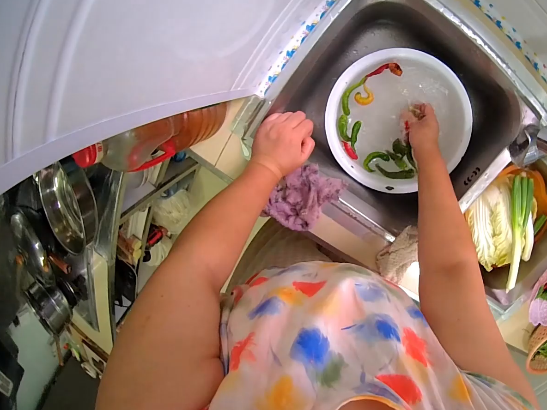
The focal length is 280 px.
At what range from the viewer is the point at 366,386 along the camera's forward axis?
0.198 metres

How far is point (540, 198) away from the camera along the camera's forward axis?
1.497 ft

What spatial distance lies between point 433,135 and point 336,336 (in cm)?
41.6

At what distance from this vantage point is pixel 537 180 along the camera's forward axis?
44.1cm

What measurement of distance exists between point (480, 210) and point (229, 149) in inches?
21.59

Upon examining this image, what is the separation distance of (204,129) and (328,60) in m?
0.283

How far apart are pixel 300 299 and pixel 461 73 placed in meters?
0.546

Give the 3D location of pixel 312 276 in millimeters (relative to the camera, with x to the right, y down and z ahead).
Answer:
(48, 93, 361)

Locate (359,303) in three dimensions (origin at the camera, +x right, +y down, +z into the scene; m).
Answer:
(0.089, 0.109, 0.287)

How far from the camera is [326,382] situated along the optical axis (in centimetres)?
21.7

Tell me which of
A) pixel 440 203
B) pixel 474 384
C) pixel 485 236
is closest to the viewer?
pixel 474 384

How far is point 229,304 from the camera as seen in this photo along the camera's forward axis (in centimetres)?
33.3

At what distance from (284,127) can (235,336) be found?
31.9 cm

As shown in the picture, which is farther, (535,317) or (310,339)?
(535,317)

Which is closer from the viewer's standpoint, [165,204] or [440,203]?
[440,203]

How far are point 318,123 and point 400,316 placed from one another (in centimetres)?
47.0

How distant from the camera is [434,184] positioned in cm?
42.7

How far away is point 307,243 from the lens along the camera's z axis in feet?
2.288

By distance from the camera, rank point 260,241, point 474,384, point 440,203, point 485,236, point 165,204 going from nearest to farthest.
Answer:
point 474,384
point 440,203
point 485,236
point 260,241
point 165,204

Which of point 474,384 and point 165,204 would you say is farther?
point 165,204

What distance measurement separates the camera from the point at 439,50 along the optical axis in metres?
0.430

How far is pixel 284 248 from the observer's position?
2.200ft

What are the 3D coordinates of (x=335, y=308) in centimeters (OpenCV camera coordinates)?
(5.9, 10.6, 27.3)
